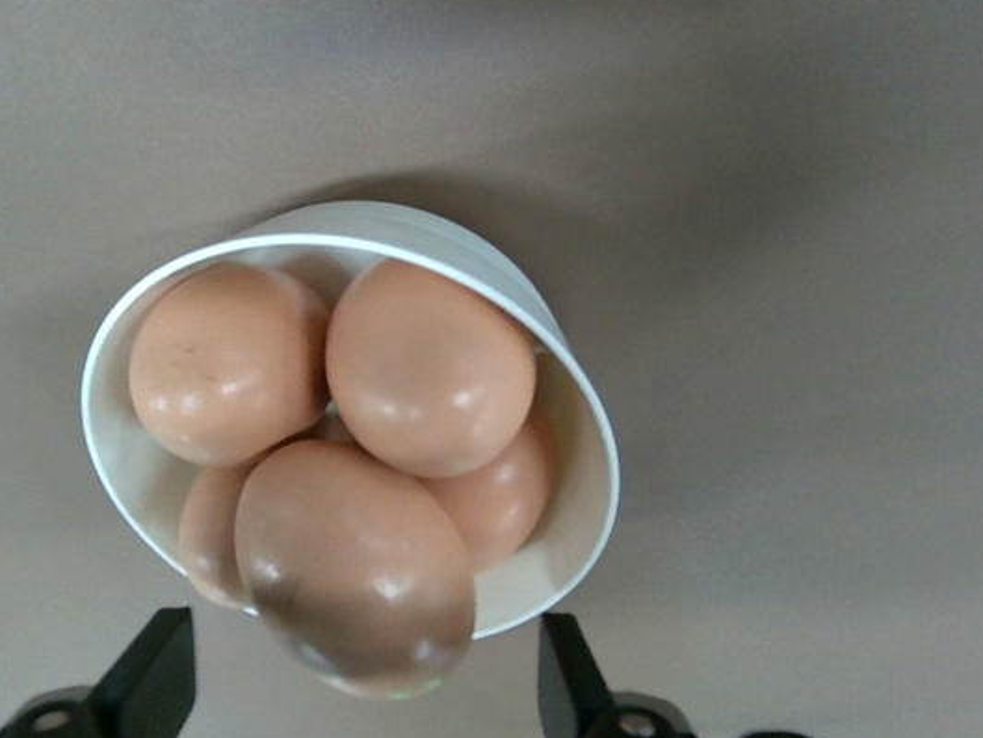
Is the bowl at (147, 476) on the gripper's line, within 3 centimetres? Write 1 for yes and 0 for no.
0

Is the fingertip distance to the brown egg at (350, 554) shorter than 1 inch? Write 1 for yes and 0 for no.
0

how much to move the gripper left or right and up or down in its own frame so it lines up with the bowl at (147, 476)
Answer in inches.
2.2 to the left, 1.3 up

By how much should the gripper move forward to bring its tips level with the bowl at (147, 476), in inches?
0.8

